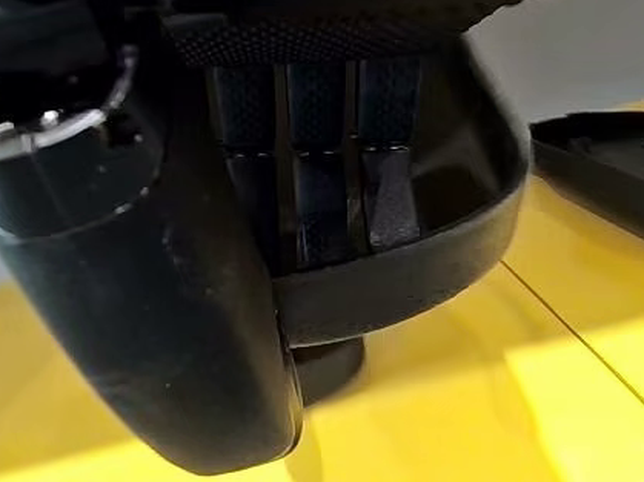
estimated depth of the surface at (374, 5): 5.8 cm
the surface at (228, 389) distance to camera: 6.7 cm
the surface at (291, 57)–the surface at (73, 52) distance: 3.1 cm
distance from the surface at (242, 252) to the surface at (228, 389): 2.0 cm
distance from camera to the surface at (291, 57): 6.9 cm
